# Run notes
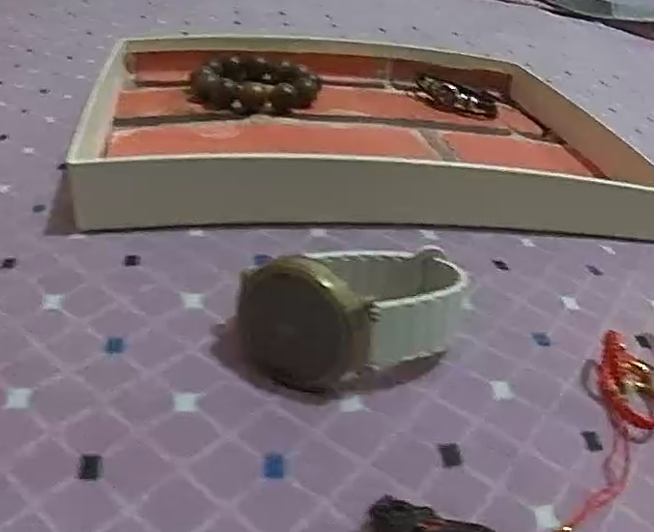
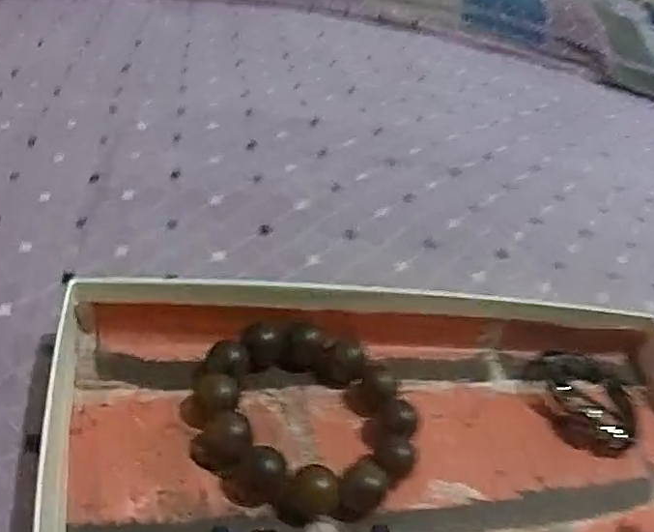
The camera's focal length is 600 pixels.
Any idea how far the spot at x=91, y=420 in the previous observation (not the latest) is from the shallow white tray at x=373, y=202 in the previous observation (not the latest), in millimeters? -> ~159 millimetres
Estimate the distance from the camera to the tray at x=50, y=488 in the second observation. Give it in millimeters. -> Its depth is about 166 millimetres.
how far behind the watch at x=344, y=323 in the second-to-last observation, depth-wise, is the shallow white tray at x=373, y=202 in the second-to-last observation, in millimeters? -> It's 97 millimetres deeper.
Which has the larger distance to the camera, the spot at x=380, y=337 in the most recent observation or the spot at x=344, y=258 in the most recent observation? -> The spot at x=344, y=258 in the most recent observation is further away.
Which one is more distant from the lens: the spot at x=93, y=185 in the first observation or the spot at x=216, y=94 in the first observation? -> Looks like the spot at x=216, y=94 in the first observation.
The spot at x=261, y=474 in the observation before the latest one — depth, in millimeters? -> The depth is 158 millimetres.
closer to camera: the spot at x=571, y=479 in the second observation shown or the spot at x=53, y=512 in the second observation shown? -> The spot at x=53, y=512 in the second observation shown sits closer.
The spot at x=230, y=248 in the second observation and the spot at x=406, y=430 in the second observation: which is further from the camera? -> The more distant is the spot at x=230, y=248 in the second observation.
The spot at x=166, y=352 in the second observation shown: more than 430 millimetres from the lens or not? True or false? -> False
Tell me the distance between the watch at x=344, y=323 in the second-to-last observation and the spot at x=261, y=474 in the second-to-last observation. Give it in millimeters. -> Straight line: 50 millimetres.
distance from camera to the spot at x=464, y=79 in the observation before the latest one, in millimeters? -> Maybe 491 millimetres.
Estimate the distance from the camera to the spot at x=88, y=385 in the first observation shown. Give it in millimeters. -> Approximately 175 millimetres.
